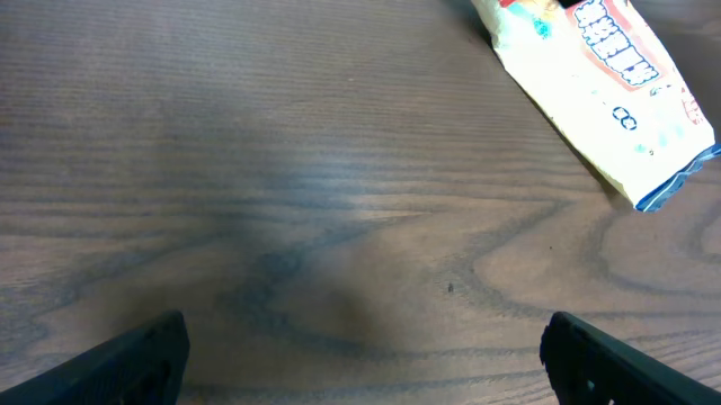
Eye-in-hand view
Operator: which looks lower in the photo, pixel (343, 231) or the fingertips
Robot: In the photo, the fingertips appear lower than pixel (343, 231).
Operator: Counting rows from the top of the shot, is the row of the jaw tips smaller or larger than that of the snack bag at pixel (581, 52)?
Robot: The row number is larger for the jaw tips.
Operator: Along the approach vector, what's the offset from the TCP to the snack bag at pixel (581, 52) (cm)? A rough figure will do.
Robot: 21 cm.
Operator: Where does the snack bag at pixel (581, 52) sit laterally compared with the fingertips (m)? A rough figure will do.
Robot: Should be 0.16 m to the right.
